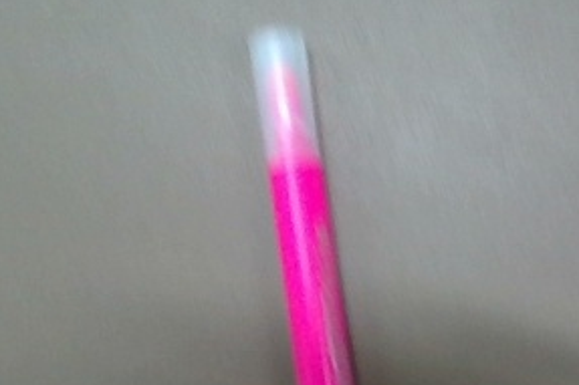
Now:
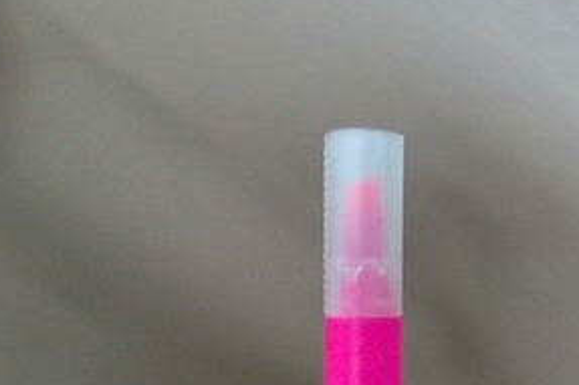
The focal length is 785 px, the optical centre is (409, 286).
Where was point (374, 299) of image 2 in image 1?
moved
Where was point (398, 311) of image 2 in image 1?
moved
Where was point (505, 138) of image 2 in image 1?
out of view
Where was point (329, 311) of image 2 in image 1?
moved
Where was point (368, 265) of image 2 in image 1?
moved
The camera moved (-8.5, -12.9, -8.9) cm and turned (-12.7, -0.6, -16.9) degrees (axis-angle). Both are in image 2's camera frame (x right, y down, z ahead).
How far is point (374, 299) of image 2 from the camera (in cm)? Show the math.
Same point in image 1: it moved, so can't triangulate
Depth ≈ 15.2 cm
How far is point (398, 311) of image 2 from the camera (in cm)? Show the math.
Same point in image 1: it moved, so can't triangulate
Depth ≈ 15.6 cm
